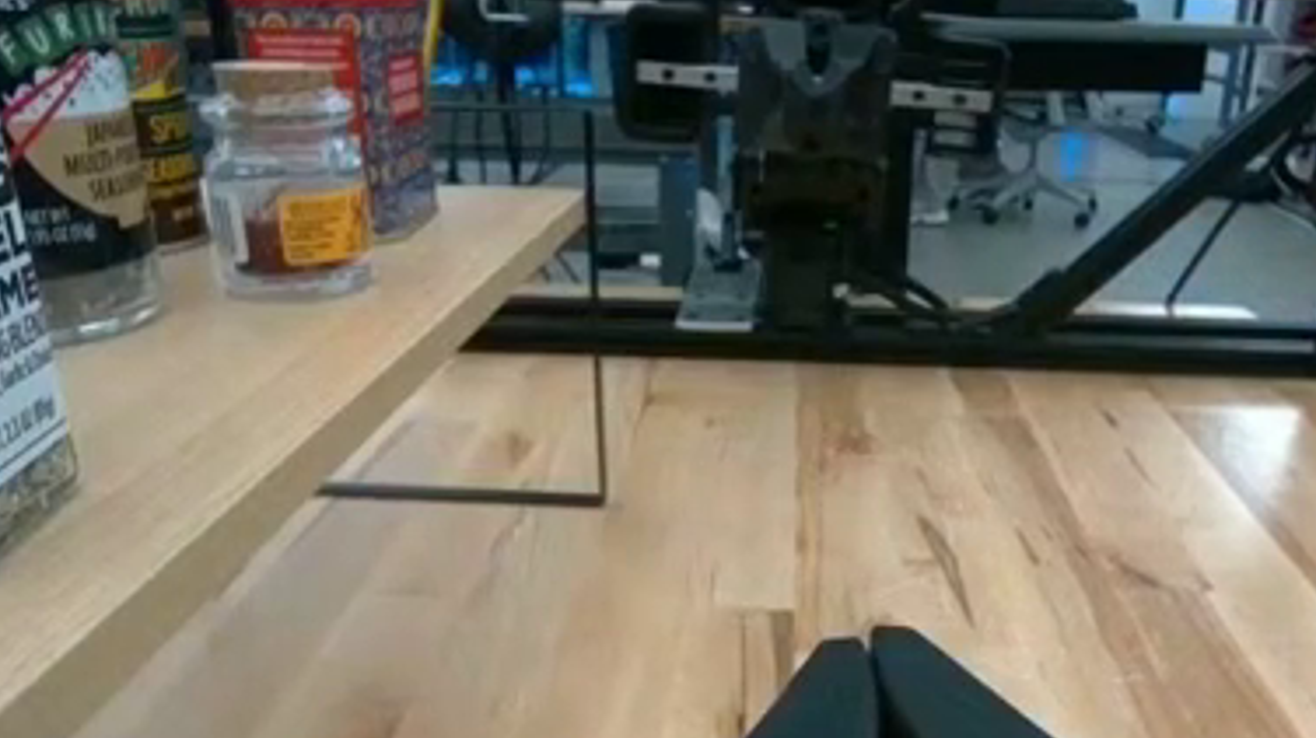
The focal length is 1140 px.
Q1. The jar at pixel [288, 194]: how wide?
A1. 0.040 meters

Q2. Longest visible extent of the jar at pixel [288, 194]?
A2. 0.061 meters

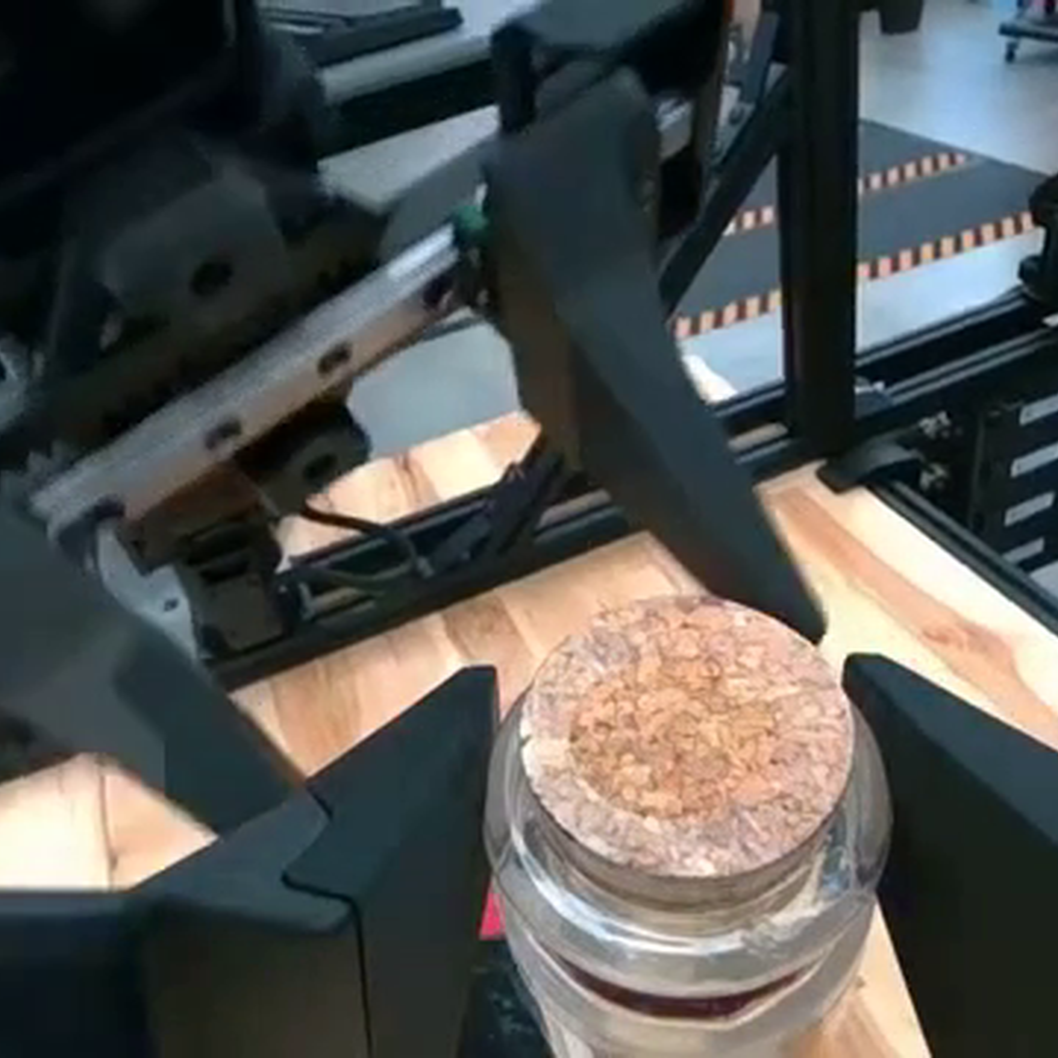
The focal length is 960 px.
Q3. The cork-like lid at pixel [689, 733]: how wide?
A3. 0.029 meters

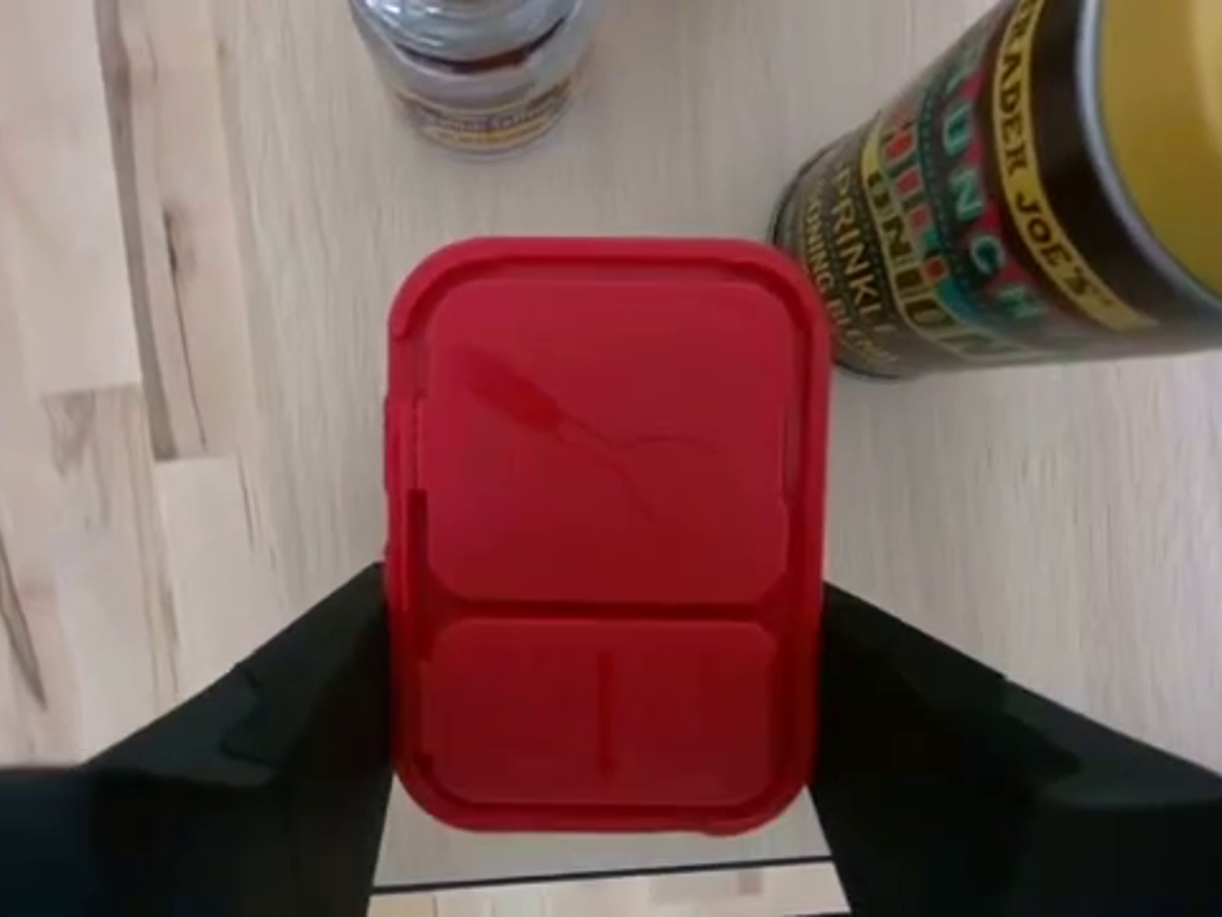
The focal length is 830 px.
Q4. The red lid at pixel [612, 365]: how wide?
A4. 0.046 meters

